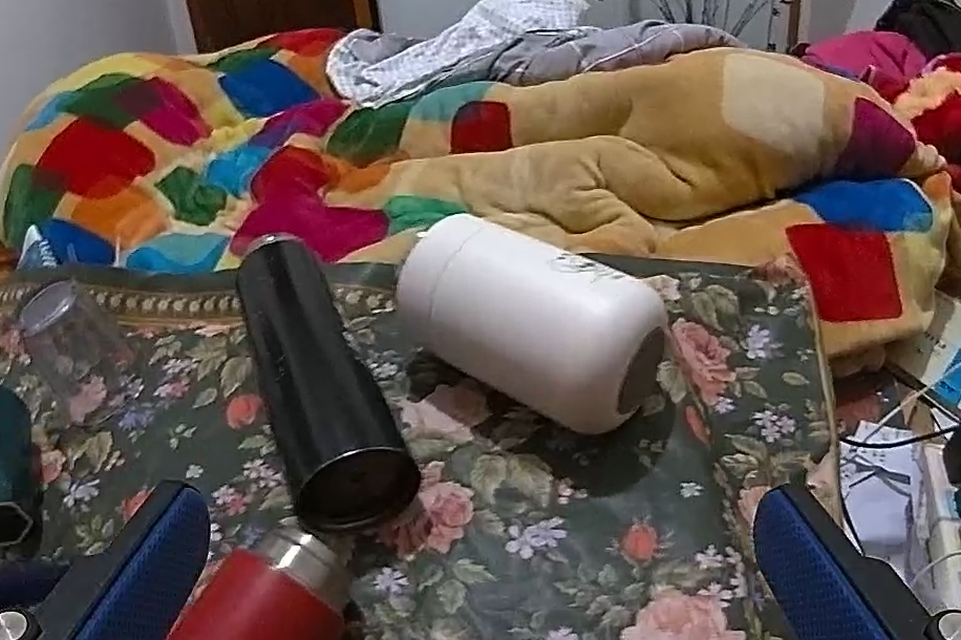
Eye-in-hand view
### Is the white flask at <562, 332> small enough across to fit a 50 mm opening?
No.

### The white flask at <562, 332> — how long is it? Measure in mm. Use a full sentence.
In real life, the white flask at <562, 332> is about 145 mm long.

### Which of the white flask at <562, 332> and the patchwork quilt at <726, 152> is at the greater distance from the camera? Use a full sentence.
Between the white flask at <562, 332> and the patchwork quilt at <726, 152>, the more distant from the lens is the patchwork quilt.

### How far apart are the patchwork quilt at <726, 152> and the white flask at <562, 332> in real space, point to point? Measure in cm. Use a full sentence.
The 3D distance between the patchwork quilt at <726, 152> and the white flask at <562, 332> comes to 44.4 cm.

